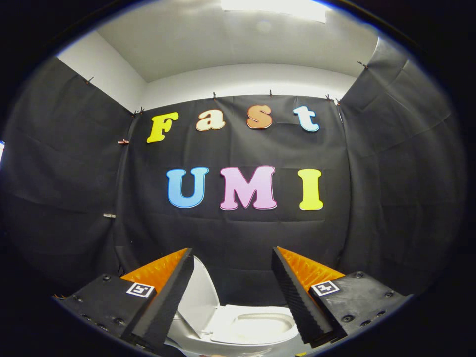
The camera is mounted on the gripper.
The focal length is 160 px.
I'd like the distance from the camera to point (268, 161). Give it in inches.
Point (268, 161) sits about 42.1 inches away.
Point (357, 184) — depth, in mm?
922 millimetres, roughly.
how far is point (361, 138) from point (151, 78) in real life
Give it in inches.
Roughly 112.1 inches.
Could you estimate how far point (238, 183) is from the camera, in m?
1.025 metres, roughly.
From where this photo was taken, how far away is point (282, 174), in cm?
The depth is 103.1 centimetres.
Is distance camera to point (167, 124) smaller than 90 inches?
yes
